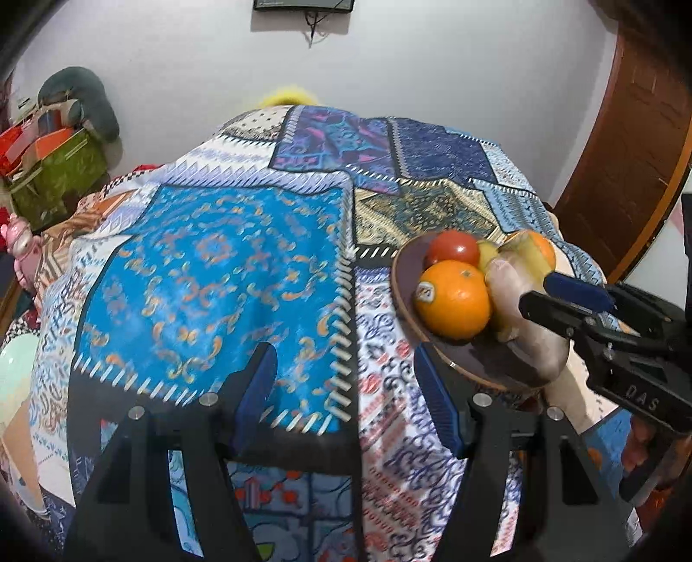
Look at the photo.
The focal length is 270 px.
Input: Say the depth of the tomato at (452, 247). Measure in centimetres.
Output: 21.9 cm
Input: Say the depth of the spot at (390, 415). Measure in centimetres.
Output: 15.1 cm
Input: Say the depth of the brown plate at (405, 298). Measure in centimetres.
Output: 20.1 cm
